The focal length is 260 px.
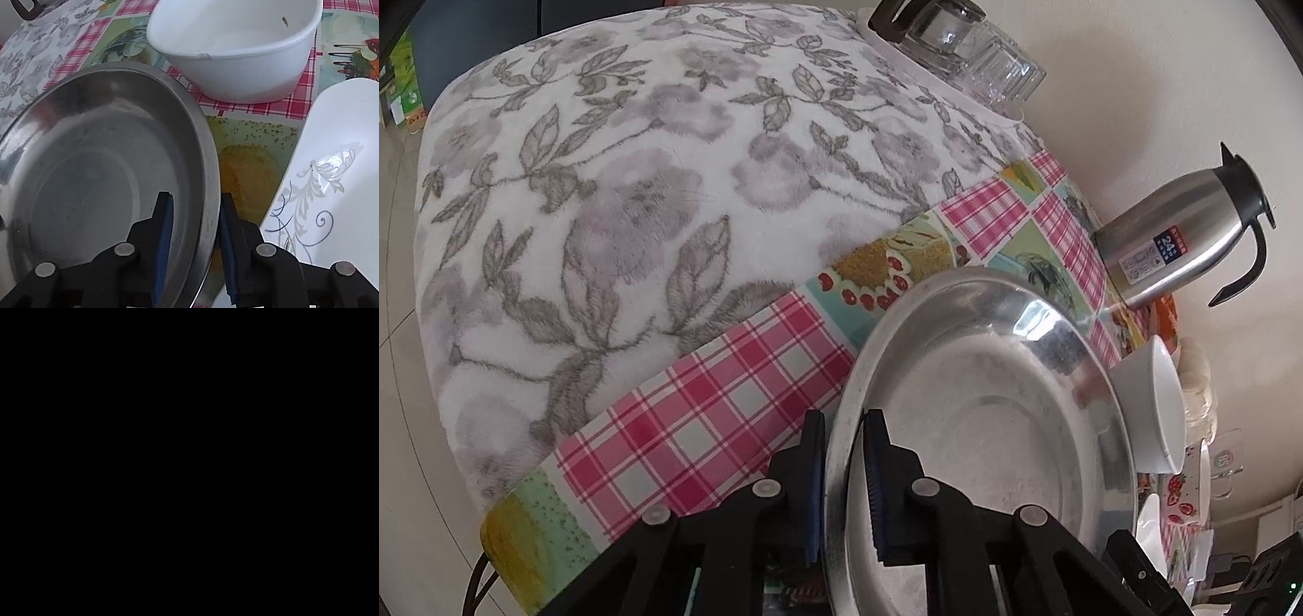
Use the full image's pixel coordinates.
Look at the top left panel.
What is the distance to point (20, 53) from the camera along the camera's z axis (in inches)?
14.97

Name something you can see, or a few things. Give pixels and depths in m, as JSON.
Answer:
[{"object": "white bowl", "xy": [238, 35], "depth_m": 0.205}]

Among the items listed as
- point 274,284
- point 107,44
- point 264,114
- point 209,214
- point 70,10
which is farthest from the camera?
point 70,10

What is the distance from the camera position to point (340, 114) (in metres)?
0.121

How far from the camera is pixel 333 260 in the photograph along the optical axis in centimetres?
11.1

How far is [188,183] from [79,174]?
9.9 cm

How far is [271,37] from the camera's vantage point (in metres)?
0.193

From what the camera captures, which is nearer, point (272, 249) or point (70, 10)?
point (272, 249)

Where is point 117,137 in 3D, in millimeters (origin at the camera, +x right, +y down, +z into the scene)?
(-55, -12, 196)

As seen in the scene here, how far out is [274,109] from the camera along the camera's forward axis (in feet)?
0.551

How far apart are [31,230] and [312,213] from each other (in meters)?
0.213

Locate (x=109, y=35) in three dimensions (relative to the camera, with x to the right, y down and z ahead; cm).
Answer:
(-9.7, -14.2, 28.1)

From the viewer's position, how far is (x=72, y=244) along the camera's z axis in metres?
0.174

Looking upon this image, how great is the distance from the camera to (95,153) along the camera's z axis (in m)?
0.200

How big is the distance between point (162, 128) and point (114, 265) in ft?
0.387

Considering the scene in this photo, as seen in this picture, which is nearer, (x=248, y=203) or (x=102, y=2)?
(x=248, y=203)

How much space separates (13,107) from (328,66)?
0.367 meters

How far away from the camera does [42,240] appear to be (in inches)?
7.23
